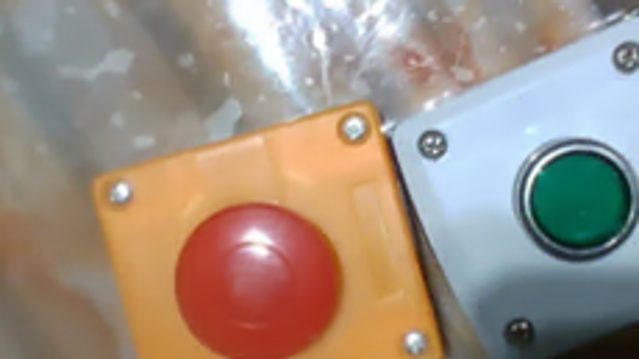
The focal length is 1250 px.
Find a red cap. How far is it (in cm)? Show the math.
Location: (256, 282)
Edges: (176, 283), (337, 283)
Size in the image = 337 − 176 = 161 px
True size ≈ 4.0 cm
Depth = focal length × true size / size in the image = 1250 × 4.0 / 161 = 31.1 cm
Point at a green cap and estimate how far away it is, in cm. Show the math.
Location: (584, 196)
Edges: (542, 163), (617, 238)
Size in the image = √((617 − 542)² + (238 − 163)²) = 106 px
True size ≈ 2.6 cm
Depth = focal length × true size / size in the image = 1250 × 2.6 / 106 = 30.7 cm
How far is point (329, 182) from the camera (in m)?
0.324
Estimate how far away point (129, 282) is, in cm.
32.8
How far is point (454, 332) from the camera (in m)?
0.388
